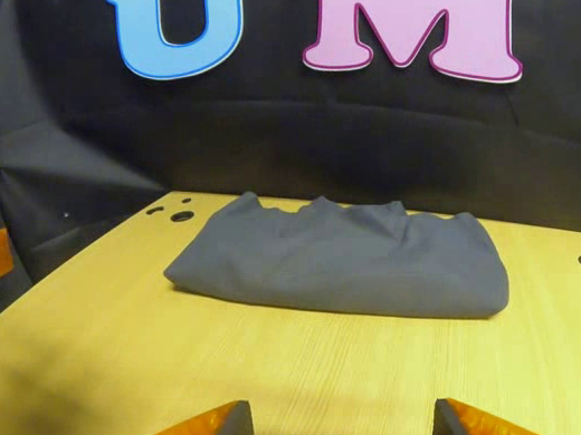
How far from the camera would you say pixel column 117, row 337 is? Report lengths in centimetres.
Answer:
41.0 cm
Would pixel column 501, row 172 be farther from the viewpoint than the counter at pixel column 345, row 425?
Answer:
yes
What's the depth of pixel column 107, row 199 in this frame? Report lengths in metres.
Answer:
0.865 m
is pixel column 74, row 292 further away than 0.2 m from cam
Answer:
yes
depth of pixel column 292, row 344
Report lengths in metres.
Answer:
0.389 m
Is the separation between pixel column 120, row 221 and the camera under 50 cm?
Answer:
no
